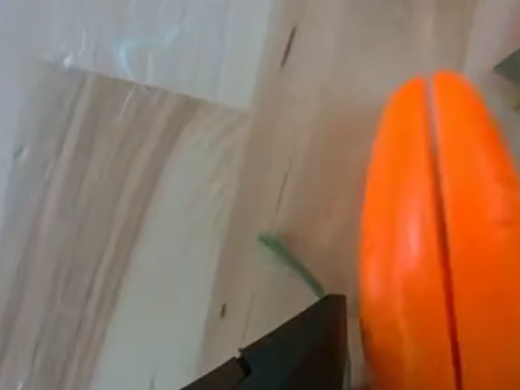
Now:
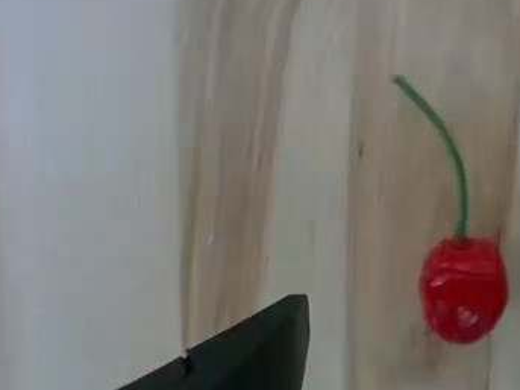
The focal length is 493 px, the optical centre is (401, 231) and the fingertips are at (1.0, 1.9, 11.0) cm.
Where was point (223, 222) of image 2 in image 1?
[39, 368]
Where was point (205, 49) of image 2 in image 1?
[52, 167]
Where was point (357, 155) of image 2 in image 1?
[217, 317]
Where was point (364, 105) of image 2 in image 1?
[233, 264]
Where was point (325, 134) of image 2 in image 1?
[182, 287]
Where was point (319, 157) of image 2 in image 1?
[171, 311]
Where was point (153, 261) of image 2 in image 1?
out of view
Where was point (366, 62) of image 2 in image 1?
[242, 220]
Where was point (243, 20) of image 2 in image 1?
[104, 146]
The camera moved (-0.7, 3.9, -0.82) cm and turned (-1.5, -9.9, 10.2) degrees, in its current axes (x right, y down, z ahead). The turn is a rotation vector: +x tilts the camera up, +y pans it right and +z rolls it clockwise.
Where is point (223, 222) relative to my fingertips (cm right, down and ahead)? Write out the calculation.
In image 1: (39, 368)
Lens distortion: small
Corrected for the turn = (39, 368) rotated by (1.5, 9.9, -10.2) degrees = (183, 390)
Shift in y = 390 - 222 = 168 px
Pixels from centre = 390 - 231 = 159 px
Depth = (focal length * move down - pixels from centre * move ahead) / shift = (493 * 3.9 - 159 * (-0.82)) / 168 = (1922.7 - (-130.38)) / 168 = 2053.08 / 168 = 12.2 cm
Right of the camera = (x - centre x) * depth / focal length = (223 - 401) * 12.2 / 493 = -4.4 cm
Down from the camera = (y - centre y) * depth / focal length = (222 - 231) * 12.2 / 493 = -0.2 cm
Offset = (right, down, depth) - fingertips = (-4.4, -0.2, 12.2) - (1.0, 1.9, 11.0) = (-5.4, -2.1, 1.2) cm
If I closed now, would that point be between the fingertips? no
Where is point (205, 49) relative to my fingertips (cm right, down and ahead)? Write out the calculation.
In image 1: (52, 167)
Lens distortion: small
Corrected for the turn = (52, 167) rotated by (1.5, 9.9, -10.2) degrees = (160, 211)
Shift in y = 211 - 49 = 162 px
Pixels from centre = 211 - 231 = -20 px
Depth = (focal length * move down - pixels from centre * move ahead) / shift = (493 * 3.9 - (-20) * (-0.82)) / 162 = (1922.7 - 16.4) / 162 = 1906.3 / 162 = 11.8 cm
Right of the camera = (x - centre x) * depth / focal length = (205 - 401) * 11.8 / 493 = -4.7 cm
Down from the camera = (y - centre y) * depth / focal length = (49 - 231) * 11.8 / 493 = -4.4 cm
Offset = (right, down, depth) - fingertips = (-4.7, -4.4, 11.8) - (1.0, 1.9, 11.0) = (-5.7, -6.3, 0.8) cm
If I closed now, would that point be between the fingertips? no
